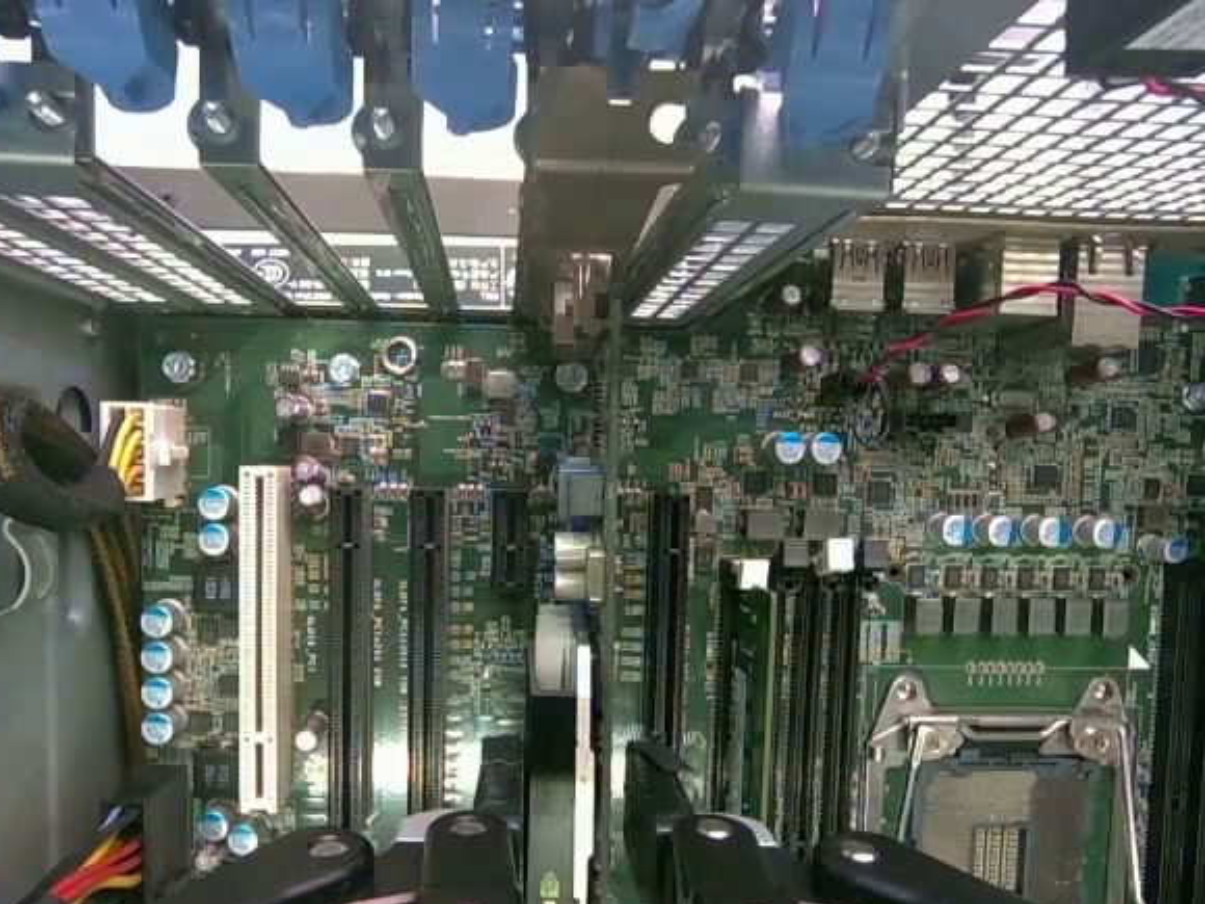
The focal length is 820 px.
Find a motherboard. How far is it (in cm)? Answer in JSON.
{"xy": [435, 416], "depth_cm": 21.2}
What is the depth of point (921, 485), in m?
0.218
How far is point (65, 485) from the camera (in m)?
0.158
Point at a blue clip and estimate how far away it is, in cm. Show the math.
Location: (291, 55)
Edge pixels: (235, 64), (352, 64)
Span in pixels = 352 − 235 = 117 px
Physical span ≈ 1.3 cm
Depth = focal length × physical span / span in pixels = 820 × 1.3 / 117 = 9.1 cm
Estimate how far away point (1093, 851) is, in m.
0.224
